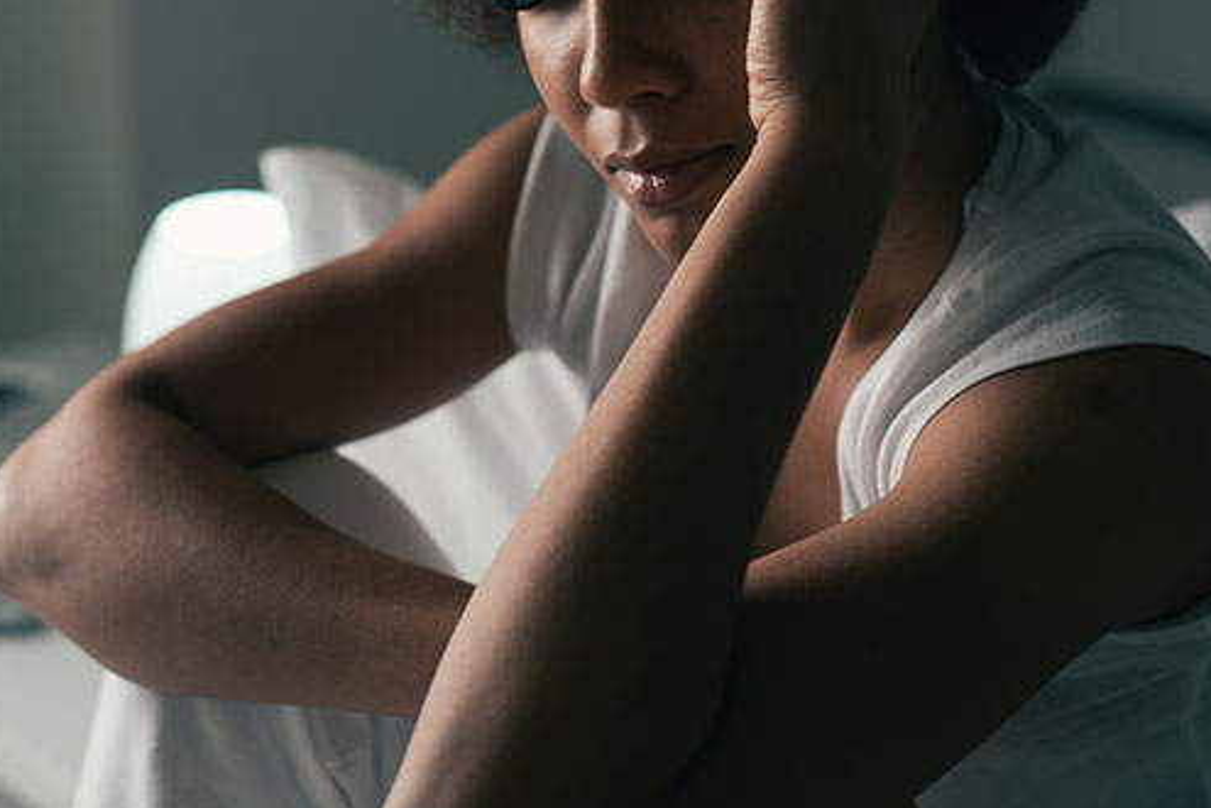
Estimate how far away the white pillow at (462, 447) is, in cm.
155.4
